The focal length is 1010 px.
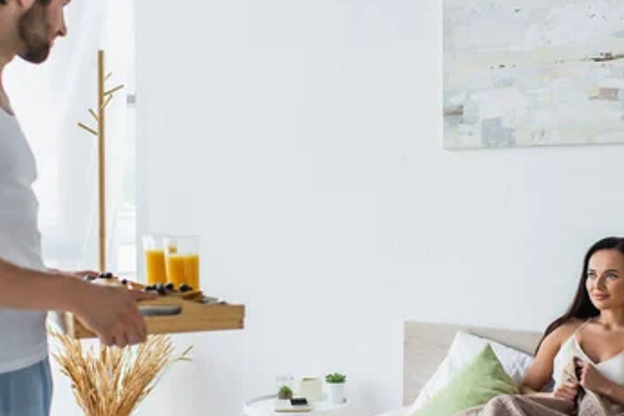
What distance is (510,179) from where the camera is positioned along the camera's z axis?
11.4 feet

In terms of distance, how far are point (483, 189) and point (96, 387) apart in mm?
1729

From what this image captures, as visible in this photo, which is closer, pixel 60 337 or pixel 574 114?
pixel 574 114

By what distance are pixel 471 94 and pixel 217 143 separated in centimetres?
119

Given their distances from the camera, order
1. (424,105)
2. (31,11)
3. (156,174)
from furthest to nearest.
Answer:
(156,174)
(424,105)
(31,11)

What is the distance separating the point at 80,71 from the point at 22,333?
124 inches

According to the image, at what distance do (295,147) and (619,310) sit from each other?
4.84 feet

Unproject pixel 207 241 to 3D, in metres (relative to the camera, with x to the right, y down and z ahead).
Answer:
(-0.44, 0.14, 4.27)

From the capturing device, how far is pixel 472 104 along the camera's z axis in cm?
353

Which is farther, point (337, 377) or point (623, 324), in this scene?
point (337, 377)

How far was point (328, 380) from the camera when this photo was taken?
3.69m

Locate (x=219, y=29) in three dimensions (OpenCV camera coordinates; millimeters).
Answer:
(-382, -737, 4261)

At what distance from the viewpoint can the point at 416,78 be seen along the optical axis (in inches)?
146

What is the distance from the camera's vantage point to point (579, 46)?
3.31 m

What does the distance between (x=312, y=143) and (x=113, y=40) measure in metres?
1.25

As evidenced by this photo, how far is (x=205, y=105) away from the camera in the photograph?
169 inches

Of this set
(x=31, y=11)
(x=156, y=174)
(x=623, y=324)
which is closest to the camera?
(x=31, y=11)

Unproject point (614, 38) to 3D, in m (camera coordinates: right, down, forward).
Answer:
(0.96, -0.54, 3.25)

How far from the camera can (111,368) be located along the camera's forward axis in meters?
4.09

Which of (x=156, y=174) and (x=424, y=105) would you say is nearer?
(x=424, y=105)

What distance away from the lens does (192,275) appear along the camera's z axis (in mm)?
2062

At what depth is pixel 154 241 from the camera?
2203mm

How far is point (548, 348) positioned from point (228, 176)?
5.31 feet
